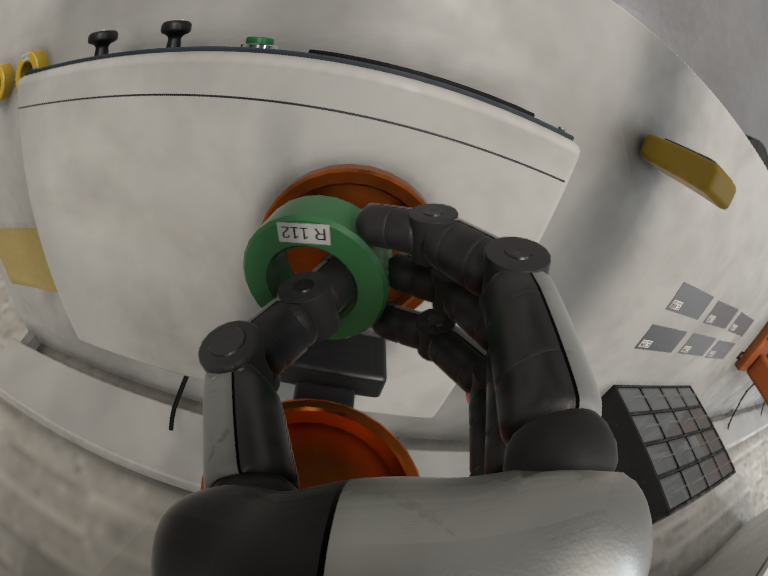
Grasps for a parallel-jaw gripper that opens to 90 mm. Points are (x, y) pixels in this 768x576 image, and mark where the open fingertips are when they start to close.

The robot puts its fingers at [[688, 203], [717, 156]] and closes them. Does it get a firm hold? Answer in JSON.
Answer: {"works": true}

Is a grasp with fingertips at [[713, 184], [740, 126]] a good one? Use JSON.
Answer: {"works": false, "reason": "finger_hits_object"}

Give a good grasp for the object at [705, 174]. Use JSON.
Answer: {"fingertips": [[690, 199], [711, 156]]}

